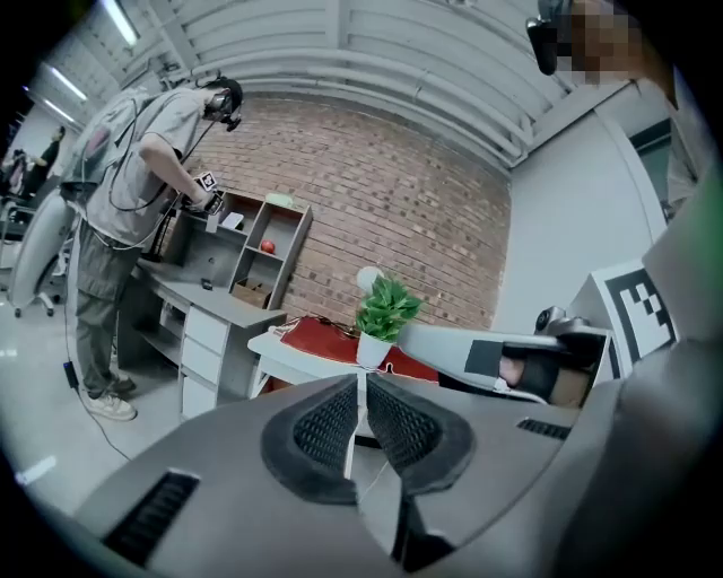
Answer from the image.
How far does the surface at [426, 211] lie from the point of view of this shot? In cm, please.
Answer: 107 centimeters
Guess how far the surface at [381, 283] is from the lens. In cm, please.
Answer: 59 centimeters
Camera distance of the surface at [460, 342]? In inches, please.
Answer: 4 inches
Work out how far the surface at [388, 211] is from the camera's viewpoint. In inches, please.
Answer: 41 inches
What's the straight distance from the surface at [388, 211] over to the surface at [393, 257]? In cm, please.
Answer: 31 centimeters
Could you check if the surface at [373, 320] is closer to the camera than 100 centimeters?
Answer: yes
